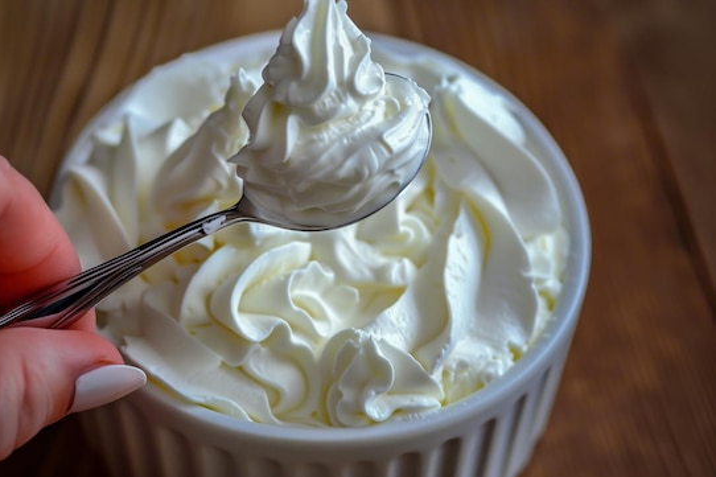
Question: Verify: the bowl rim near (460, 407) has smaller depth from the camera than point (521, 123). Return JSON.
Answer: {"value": true}

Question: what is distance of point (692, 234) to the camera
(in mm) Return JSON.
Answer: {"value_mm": 383}

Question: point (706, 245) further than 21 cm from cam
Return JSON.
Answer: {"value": true}

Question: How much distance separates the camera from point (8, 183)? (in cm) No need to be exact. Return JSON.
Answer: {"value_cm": 28}

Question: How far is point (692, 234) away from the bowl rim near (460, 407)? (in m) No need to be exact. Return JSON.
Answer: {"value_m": 0.11}

